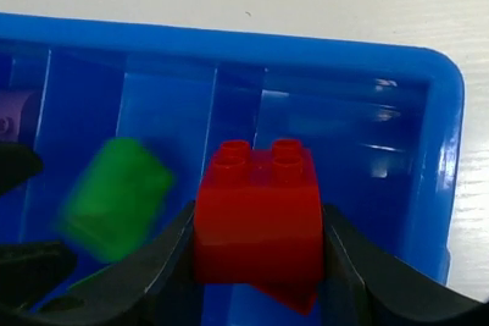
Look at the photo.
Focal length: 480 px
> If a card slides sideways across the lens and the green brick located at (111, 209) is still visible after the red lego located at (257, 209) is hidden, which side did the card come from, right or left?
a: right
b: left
a: right
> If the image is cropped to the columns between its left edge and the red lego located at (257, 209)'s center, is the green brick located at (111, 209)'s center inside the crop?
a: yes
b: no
a: yes
